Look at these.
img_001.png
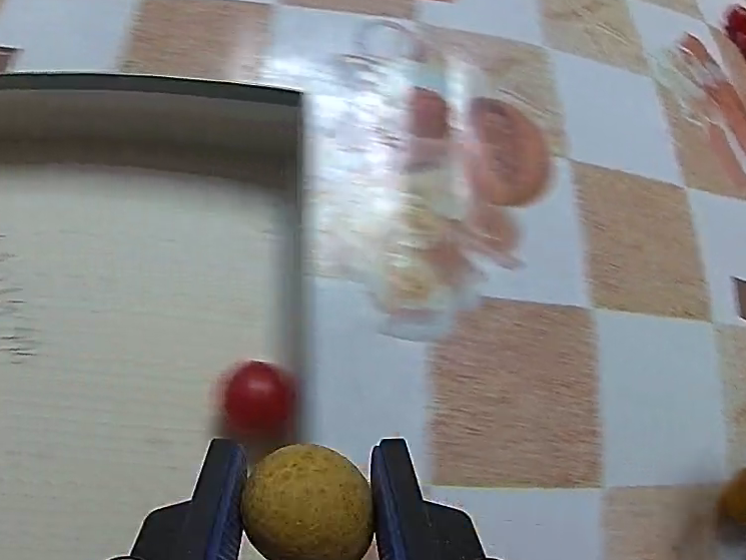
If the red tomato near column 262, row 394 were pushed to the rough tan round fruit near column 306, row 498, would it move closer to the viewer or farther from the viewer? Closer
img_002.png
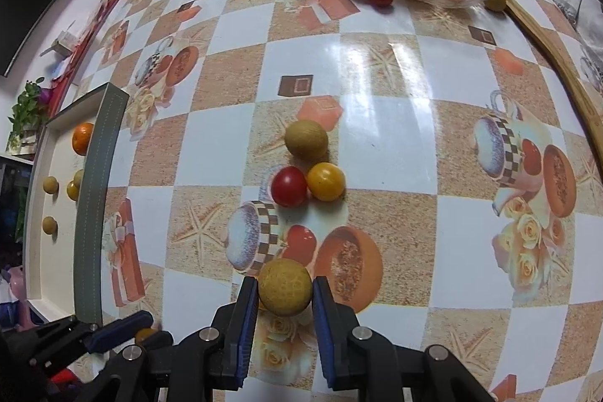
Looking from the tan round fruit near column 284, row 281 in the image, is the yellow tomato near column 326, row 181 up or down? Up
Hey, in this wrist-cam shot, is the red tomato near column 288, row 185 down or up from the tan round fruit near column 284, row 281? Up
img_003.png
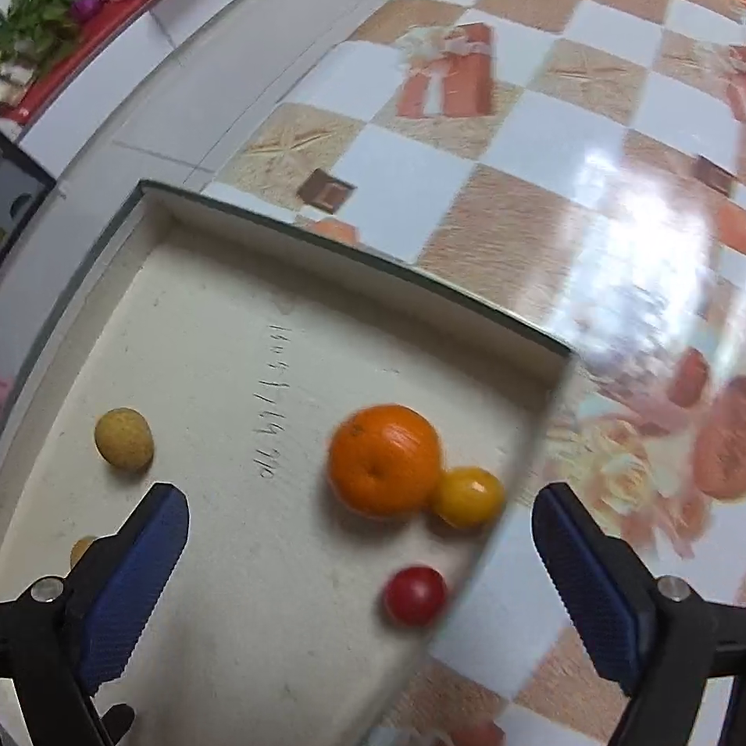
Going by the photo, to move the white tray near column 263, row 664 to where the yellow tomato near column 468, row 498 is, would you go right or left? Right
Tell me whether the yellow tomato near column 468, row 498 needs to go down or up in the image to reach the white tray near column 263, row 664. Down
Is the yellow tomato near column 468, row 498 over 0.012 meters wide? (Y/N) Y
